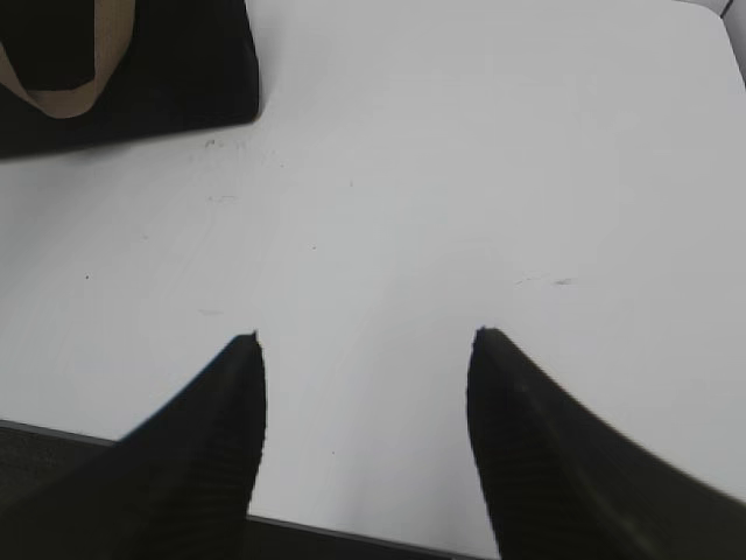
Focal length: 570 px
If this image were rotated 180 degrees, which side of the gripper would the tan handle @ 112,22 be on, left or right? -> right
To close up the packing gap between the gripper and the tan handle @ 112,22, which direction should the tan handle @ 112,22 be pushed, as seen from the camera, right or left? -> right
